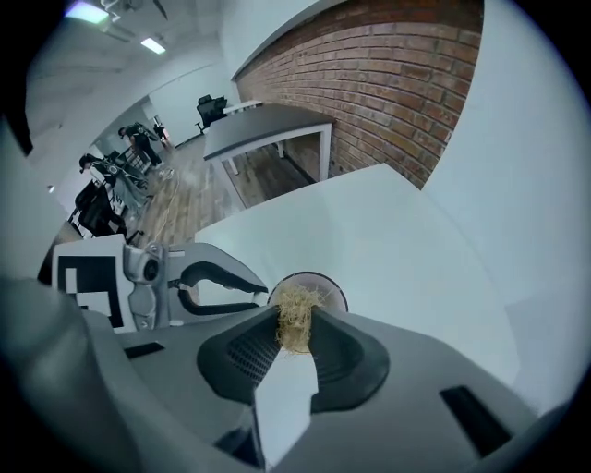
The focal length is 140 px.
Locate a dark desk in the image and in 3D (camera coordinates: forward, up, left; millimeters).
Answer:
[269, 126], at (676, 659, 175)

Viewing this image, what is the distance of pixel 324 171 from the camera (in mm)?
1015

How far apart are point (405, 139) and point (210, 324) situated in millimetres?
734

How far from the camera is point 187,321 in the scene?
0.10 m

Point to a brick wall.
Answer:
(397, 83)

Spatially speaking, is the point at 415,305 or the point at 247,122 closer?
the point at 415,305

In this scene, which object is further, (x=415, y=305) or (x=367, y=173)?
(x=367, y=173)

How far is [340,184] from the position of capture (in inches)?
13.23

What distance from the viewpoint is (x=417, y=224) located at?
259mm

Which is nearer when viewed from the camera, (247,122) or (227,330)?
(227,330)

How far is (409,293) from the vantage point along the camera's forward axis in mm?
196

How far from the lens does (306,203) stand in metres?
0.31

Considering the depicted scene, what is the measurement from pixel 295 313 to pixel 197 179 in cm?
254.7

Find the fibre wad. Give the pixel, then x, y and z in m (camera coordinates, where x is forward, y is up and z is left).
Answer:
[296,307], at (0.101, -0.053, 0.002)

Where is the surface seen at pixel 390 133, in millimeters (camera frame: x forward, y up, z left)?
(450, 452, -391)

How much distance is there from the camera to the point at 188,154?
2480 millimetres

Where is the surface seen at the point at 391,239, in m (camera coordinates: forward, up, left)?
(0.249, -0.002, -0.186)

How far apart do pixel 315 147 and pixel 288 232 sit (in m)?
1.04

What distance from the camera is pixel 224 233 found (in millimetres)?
290

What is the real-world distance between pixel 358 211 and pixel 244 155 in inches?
90.55
